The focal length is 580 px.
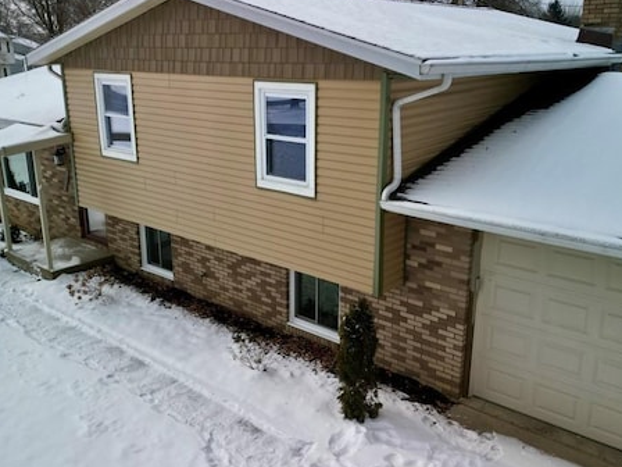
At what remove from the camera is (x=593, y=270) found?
20.5ft

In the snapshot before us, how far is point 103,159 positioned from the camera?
10411 millimetres

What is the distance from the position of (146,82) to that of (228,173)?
7.32ft

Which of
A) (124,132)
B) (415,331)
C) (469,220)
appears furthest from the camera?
(124,132)

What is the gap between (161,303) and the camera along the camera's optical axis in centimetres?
1024

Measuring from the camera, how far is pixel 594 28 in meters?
10.6

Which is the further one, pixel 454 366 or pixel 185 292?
pixel 185 292

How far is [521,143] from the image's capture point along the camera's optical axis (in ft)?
24.2

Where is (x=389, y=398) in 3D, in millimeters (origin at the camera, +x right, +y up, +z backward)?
(1008, -2116, -7489)

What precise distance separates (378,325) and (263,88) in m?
3.56

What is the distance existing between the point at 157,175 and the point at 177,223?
2.78 feet

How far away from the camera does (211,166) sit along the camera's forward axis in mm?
8583

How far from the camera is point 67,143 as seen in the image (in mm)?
10902

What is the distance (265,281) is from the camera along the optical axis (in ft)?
30.0

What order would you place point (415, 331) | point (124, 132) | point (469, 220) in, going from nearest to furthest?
point (469, 220) → point (415, 331) → point (124, 132)

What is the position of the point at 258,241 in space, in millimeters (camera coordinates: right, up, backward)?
(-743, -107, -8240)

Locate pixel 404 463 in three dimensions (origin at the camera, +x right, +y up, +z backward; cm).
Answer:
(101, -247, -628)

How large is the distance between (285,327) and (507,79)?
16.3 feet

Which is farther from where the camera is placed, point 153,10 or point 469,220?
point 153,10

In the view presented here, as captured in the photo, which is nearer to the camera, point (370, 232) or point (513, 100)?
point (370, 232)

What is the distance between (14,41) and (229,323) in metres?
51.0

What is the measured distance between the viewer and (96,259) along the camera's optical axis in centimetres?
1145

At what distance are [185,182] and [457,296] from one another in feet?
14.9
